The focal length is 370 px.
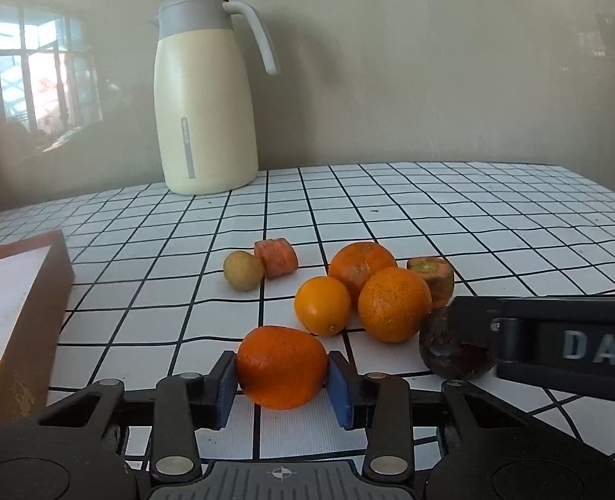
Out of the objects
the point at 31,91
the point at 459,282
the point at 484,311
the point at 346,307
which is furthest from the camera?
the point at 31,91

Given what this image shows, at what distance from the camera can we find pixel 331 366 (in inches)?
5.21

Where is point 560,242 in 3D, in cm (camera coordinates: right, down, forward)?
(24.8, -1.1, 29.6)

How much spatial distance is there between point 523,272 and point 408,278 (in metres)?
0.14

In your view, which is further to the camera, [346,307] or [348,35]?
[348,35]

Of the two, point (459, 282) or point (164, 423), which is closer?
point (164, 423)

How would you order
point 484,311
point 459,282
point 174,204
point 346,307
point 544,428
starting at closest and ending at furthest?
point 544,428
point 484,311
point 346,307
point 459,282
point 174,204

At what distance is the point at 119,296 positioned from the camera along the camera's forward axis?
0.808ft

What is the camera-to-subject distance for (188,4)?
36.6 centimetres

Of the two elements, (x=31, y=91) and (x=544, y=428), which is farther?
(x=31, y=91)

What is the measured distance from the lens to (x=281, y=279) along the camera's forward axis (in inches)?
10.20

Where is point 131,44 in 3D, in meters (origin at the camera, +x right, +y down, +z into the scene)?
(-0.284, -0.350, 0.487)

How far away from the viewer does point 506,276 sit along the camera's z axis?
0.25m

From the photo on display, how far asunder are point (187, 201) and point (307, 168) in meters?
0.20

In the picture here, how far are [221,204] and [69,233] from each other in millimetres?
195

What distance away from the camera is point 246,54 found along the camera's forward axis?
0.51 meters

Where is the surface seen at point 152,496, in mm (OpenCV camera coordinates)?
(-25, 41, 47)

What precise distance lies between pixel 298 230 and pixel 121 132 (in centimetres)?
41.4

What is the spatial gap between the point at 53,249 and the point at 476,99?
661 millimetres

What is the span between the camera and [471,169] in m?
0.54

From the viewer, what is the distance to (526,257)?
27.5 centimetres

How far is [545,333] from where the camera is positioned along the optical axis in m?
0.07

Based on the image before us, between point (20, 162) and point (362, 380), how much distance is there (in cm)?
75.0
